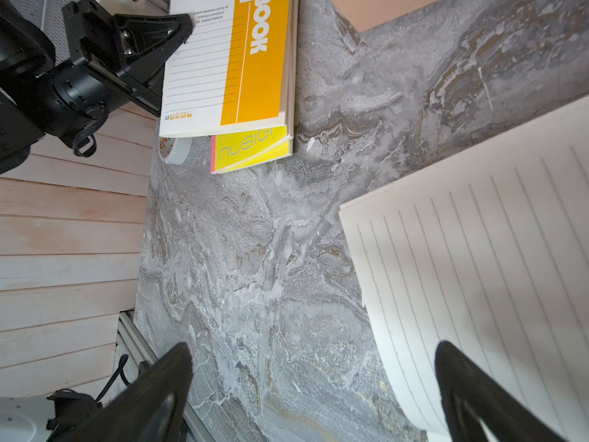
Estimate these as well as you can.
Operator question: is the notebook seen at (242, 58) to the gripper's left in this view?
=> Yes
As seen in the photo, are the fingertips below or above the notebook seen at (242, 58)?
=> Below
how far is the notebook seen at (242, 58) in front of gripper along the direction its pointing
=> 21.1 cm
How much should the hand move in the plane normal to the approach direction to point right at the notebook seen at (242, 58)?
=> Left 7.0 cm; up 10.5 cm
